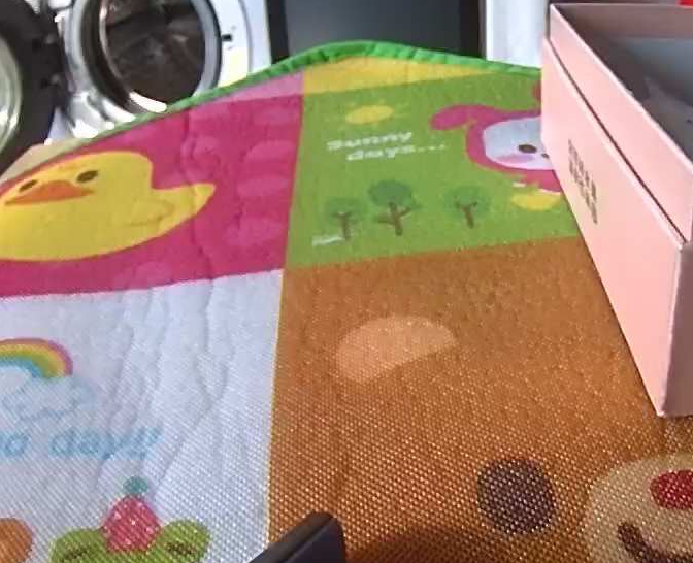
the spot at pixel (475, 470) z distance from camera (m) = 0.179
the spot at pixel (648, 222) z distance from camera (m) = 0.179
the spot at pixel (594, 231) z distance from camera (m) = 0.244
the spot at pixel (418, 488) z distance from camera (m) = 0.177
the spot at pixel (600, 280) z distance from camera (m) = 0.240
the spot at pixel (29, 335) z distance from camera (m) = 0.258
